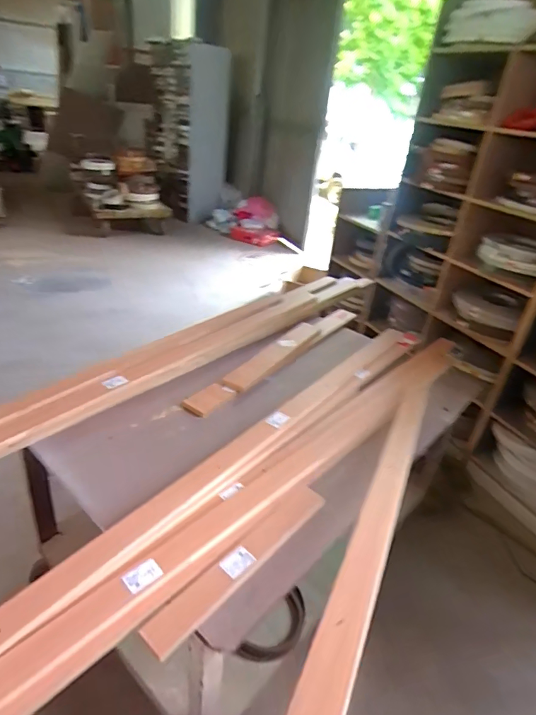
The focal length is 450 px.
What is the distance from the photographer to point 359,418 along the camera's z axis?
1260 millimetres

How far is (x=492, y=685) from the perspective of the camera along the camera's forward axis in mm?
1445

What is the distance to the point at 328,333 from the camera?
67.97 inches

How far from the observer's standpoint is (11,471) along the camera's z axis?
6.058ft

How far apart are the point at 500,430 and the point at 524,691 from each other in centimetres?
93.2

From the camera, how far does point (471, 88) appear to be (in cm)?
191.9

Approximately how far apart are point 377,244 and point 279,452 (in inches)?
71.04

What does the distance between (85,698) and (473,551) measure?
4.813ft

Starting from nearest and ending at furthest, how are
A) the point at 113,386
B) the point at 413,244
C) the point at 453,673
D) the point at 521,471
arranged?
the point at 113,386
the point at 453,673
the point at 521,471
the point at 413,244

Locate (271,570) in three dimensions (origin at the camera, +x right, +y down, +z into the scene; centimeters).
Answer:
(0.7, 40.5, 85.4)

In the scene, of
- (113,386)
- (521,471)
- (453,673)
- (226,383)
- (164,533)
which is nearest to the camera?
(164,533)

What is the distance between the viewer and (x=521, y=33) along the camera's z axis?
176.0cm

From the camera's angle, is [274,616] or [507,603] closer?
[274,616]

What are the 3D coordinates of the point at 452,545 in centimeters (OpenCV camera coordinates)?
(76.4, 78.0, 185.9)

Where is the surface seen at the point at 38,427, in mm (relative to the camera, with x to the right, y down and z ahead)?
(-526, 161, 1027)

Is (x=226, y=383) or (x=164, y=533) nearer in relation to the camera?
(x=164, y=533)

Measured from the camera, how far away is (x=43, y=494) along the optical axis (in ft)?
4.544

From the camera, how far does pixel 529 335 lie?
1.826 meters

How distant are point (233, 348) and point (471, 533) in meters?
1.289

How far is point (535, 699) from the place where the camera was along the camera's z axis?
4.526 feet

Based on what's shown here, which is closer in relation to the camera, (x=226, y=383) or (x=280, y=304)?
(x=226, y=383)

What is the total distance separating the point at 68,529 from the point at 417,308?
192.2 cm

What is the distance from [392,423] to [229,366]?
53.1 cm
